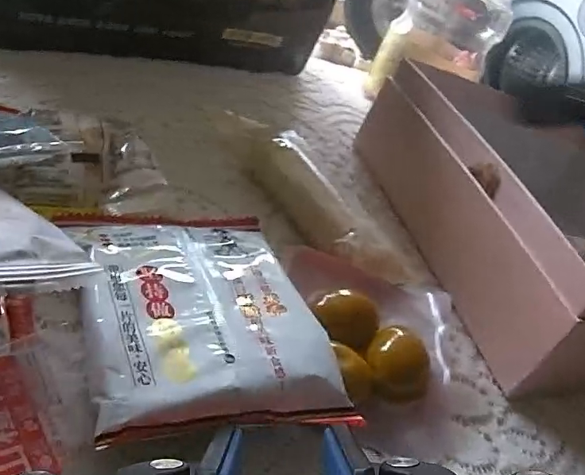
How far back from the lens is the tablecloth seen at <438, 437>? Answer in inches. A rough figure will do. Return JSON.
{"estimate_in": 8}
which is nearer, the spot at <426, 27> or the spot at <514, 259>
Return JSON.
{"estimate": "spot at <514, 259>"}
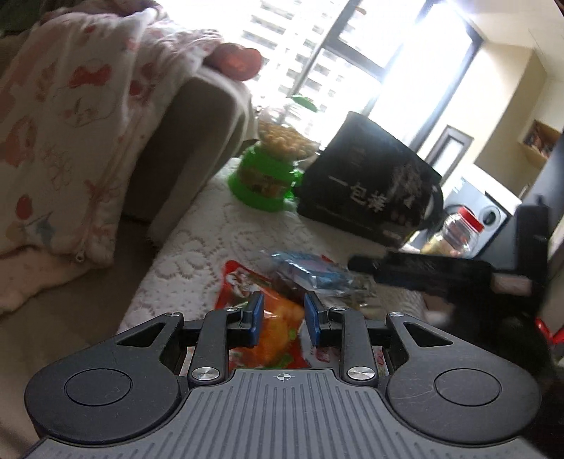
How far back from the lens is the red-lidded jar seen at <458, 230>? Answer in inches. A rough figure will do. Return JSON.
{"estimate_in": 17}
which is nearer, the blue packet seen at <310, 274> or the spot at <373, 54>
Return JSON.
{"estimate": "blue packet seen at <310, 274>"}
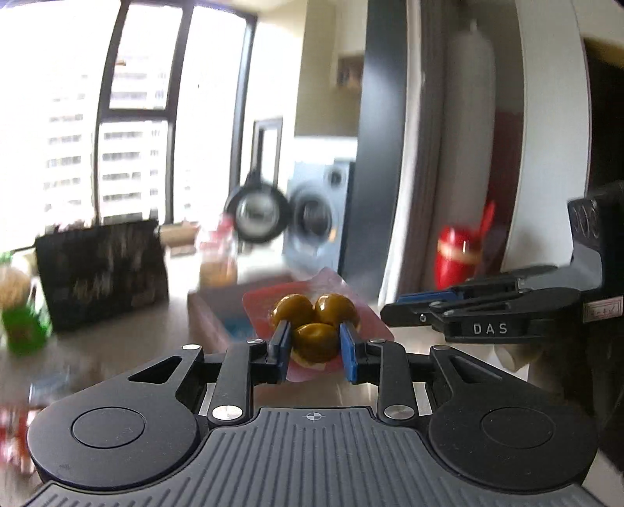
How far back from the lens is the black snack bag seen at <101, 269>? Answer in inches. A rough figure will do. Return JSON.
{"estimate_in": 15}
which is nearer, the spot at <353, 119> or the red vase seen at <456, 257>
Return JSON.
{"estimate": "red vase seen at <456, 257>"}
